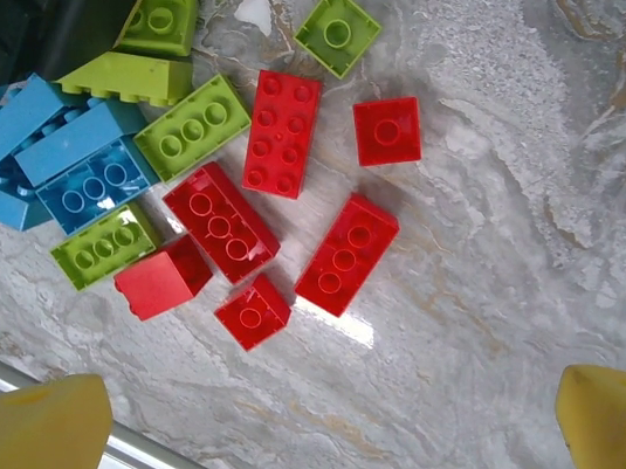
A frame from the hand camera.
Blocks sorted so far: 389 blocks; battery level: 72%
How much is the distance from the blue legos at [93, 177] to point [620, 414]?
Answer: Best guess: 26.0 cm.
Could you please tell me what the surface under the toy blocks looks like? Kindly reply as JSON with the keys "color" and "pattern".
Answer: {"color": "grey", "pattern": "marbled"}
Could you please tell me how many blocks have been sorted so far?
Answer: 389 blocks
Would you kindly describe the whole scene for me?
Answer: Red, lime green and blue toy building blocks are scattered on a grey, marble-patterned surface, mostly in the upper left and middle of the view. Many of them are upside down, showing their hollow undersides. Two yellow gripper fingers can be seen at the lower left and lower right edges.
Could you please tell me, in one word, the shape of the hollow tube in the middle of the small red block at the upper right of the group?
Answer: Round
